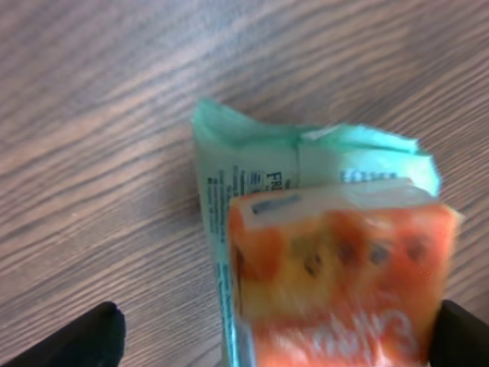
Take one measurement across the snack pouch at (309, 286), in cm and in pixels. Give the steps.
Actual span ≈ 5.0 cm
Opposite edges: (234, 287), (444, 285)
Span in the image = √((444 − 234)² + (287 − 285)²) = 210 px
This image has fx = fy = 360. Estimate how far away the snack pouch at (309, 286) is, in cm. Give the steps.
Depth = focal length × actual span ÷ span in the image = 360 × 5.0 ÷ 210 = 8.6 cm
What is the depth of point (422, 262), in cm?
8.1
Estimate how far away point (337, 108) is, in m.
0.20
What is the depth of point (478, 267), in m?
0.25
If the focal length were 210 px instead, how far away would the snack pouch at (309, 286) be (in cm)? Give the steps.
Depth = focal length × actual span ÷ span in the image = 210 × 5.0 ÷ 210 = 5.0 cm
